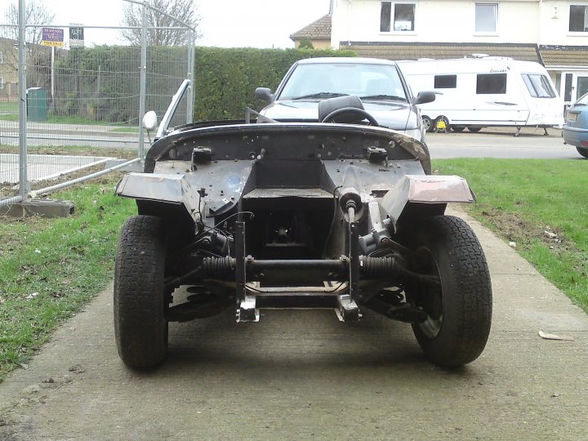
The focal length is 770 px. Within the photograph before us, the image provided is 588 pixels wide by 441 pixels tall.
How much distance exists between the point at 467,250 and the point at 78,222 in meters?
4.98

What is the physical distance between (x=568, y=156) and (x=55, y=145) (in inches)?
468

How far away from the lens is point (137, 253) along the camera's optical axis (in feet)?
12.7

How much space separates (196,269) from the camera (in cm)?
406

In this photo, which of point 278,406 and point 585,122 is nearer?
point 278,406

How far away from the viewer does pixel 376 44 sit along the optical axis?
32.9m

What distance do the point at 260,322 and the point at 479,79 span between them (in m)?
22.9

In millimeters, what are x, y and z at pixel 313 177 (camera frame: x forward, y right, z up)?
(4875, 122, 271)

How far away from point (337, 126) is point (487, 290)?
4.81ft

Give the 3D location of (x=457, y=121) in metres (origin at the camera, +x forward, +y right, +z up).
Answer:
(26.89, 5.72, 3.47)

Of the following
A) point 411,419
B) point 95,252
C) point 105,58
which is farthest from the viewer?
point 105,58

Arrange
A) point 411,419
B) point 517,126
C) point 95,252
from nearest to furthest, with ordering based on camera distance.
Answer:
point 411,419
point 95,252
point 517,126

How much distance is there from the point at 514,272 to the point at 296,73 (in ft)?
10.9

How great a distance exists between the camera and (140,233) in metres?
3.95

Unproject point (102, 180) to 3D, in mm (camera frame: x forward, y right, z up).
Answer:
(10805, -2688, 567)

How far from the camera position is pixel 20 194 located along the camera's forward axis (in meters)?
8.12

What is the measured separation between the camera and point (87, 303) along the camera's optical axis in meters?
5.48

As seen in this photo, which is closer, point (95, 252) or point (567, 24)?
point (95, 252)

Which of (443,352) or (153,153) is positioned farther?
(153,153)

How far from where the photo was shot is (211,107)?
23.2 m

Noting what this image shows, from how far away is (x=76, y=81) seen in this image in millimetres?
9578

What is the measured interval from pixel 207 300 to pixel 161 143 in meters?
1.11

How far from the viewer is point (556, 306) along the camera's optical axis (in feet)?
17.9
